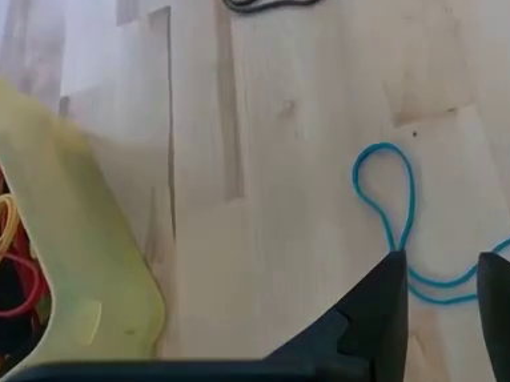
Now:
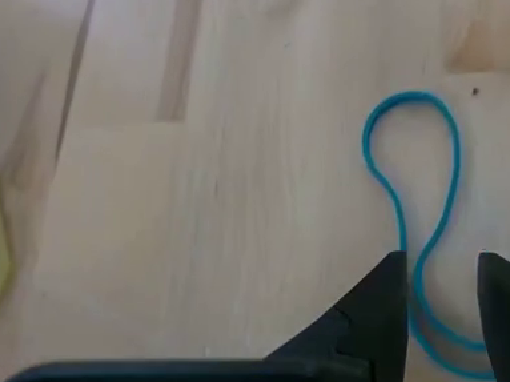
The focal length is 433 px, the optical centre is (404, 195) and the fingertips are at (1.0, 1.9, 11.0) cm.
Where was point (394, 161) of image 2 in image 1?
[375, 190]
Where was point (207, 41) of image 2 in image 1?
[246, 142]
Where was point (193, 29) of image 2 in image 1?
[236, 137]
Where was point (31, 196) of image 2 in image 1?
[166, 264]
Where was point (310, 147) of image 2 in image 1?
[323, 193]
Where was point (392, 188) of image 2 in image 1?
[378, 207]
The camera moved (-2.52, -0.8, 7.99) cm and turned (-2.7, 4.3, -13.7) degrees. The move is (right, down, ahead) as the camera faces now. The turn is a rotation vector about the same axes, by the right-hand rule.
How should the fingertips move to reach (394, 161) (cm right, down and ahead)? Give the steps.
Match in image 1: (375, 190)
Lens distortion: small
Without the rotation = (375, 190) rotated by (2.7, -4.3, 13.7) degrees = (347, 159)
Disparity in x = 347 - 394 = -47 px
Pixels from centre = 347 - 404 = -57 px
Depth = (focal length * move right - pixels from centre * move ahead) / disparity = (433 * (-2.52) - (-57) * 7.99) / (-47) = (-1091.16 - (-455.43)) / (-47) = -635.73 / (-47) = 13.5 cm
Right of the camera = (x - centre x) * depth / focal length = (394 - 404) * 13.5 / 433 = -0.3 cm
Down from the camera = (y - centre y) * depth / focal length = (161 - 195) * 13.5 / 433 = -1.1 cm
Offset = (right, down, depth) - fingertips = (-0.3, -1.1, 13.5) - (1.0, 1.9, 11.0) = (-1.3, -3.0, 2.5) cm
Between the fingers? no
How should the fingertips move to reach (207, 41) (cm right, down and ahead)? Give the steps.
Match in image 1: (246, 142)
Lens distortion: small
Without the rotation = (246, 142) rotated by (2.7, -4.3, 13.7) degrees = (227, 78)
Disparity in y = 78 - 41 = 37 px
Pixels from centre = 78 - 195 = -117 px
Depth = (focal length * move down - pixels from centre * move ahead) / disparity = (433 * (-0.8) - (-117) * 7.99) / 37 = (-346.4 - (-934.83)) / 37 = 588.43 / 37 = 15.9 cm
Right of the camera = (x - centre x) * depth / focal length = (207 - 404) * 15.9 / 433 = -7.2 cm
Down from the camera = (y - centre y) * depth / focal length = (41 - 195) * 15.9 / 433 = -5.7 cm
Offset = (right, down, depth) - fingertips = (-7.2, -5.7, 15.9) - (1.0, 1.9, 11.0) = (-8.2, -7.6, 4.9) cm
Between the fingers? no
